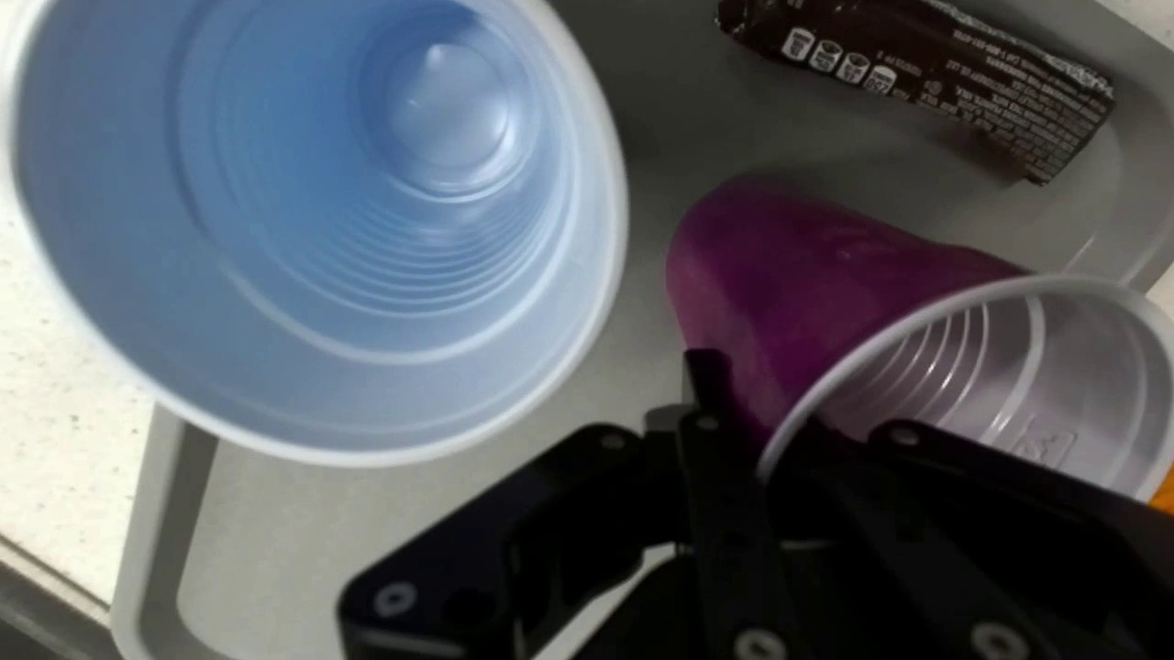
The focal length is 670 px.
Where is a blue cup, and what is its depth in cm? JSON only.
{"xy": [319, 170], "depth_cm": 18.1}
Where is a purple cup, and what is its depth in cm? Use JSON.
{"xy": [796, 276], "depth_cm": 14.4}
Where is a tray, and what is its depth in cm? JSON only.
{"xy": [259, 528], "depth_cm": 28.6}
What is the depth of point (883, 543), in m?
0.087
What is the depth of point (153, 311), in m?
0.121
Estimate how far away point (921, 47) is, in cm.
18.5
